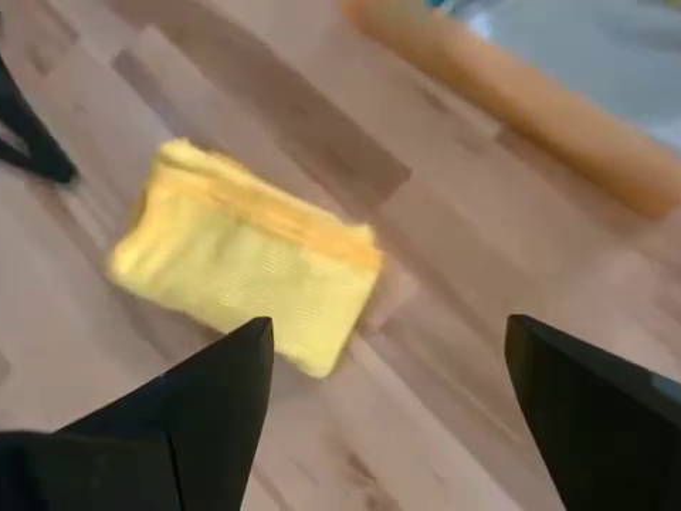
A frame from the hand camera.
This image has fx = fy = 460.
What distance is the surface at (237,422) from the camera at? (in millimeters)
~82 mm.
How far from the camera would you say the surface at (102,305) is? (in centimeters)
~29.6 cm.
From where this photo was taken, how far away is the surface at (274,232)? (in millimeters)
~247 mm.
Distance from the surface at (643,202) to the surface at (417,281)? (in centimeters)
~12.1 cm.
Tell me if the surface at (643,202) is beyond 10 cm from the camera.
Yes.
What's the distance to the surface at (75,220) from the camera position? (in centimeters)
~31.6 cm.
